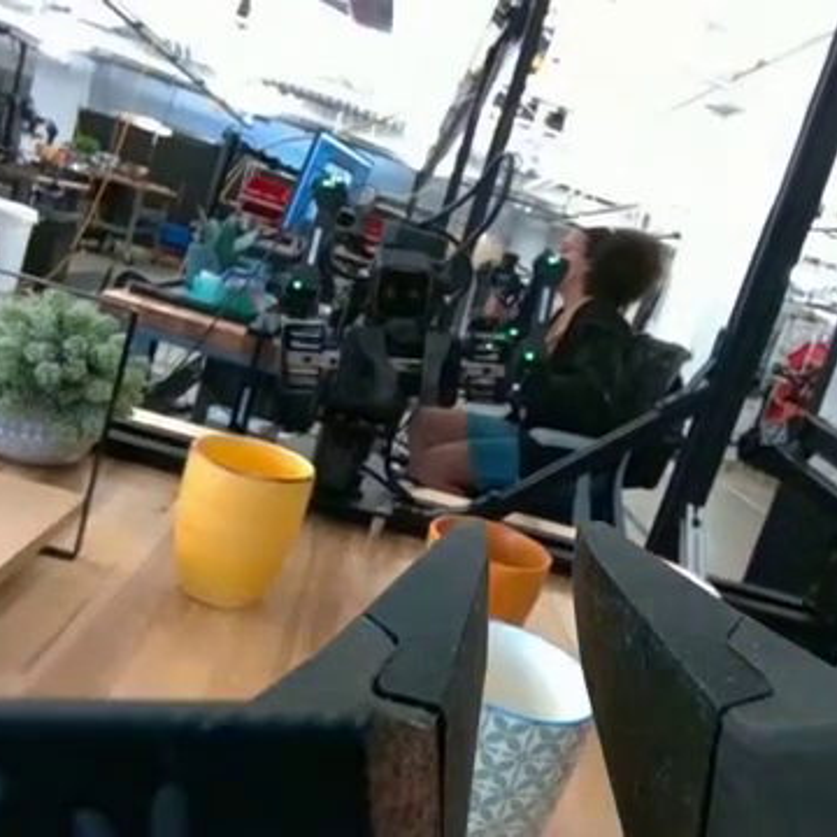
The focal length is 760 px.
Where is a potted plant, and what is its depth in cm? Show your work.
Location: (40, 349)
Edge pixels: (5, 301), (85, 454)
Size in pixels = sqrt((85 - 5)**2 + (454 - 301)**2) = 173 px
Physical size ~ 14.0 cm
Distance = focal length * physical size / size in pixels = 760 * 14.0 / 173 = 61.5 cm
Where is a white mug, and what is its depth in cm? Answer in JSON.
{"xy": [542, 677], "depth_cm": 36.5}
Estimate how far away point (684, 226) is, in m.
4.63
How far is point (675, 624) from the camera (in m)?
0.07
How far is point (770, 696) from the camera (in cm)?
6.0
